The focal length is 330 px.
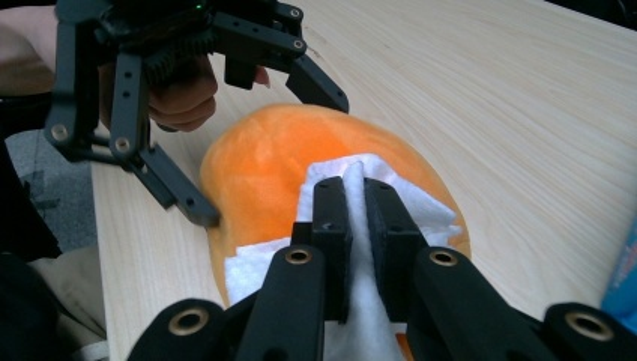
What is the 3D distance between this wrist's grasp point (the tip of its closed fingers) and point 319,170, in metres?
0.017

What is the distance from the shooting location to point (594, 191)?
238 mm

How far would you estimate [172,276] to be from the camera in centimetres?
21.5

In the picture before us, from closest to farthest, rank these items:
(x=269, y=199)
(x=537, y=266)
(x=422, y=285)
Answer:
(x=422, y=285) < (x=269, y=199) < (x=537, y=266)

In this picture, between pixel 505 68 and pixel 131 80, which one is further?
pixel 505 68

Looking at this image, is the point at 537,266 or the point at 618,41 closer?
the point at 537,266

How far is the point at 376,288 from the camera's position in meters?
0.080

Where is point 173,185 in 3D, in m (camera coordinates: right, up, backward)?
(-0.058, -0.002, -0.130)

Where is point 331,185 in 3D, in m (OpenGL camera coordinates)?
(0.004, -0.002, -0.097)

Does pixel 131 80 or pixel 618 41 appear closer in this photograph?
pixel 131 80

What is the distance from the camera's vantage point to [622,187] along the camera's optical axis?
238mm

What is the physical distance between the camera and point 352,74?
0.363 m

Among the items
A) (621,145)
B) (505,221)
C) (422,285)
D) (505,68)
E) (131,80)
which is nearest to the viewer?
(422,285)

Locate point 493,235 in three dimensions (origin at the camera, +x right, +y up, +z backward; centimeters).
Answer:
(11.8, -3.7, -22.0)

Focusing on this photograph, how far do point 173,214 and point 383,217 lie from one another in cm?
21.2

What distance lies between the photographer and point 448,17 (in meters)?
0.442

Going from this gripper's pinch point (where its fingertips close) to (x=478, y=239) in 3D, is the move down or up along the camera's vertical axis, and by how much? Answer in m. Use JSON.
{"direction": "down", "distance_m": 0.033}

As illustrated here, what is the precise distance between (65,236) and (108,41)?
119.6cm

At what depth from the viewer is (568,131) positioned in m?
0.282

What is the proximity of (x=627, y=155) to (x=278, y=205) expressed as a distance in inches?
11.71

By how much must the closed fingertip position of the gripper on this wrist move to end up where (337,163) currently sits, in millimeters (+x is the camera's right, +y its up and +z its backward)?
(-2, 13, -14)

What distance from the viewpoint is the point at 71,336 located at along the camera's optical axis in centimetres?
26.5

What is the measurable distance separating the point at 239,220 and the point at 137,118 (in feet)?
0.209

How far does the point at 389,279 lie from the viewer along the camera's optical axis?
76 mm

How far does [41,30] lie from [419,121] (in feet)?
0.912

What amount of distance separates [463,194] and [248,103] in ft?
0.736

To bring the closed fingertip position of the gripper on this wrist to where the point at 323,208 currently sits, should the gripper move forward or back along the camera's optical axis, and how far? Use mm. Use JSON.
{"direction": "back", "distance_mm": 29}
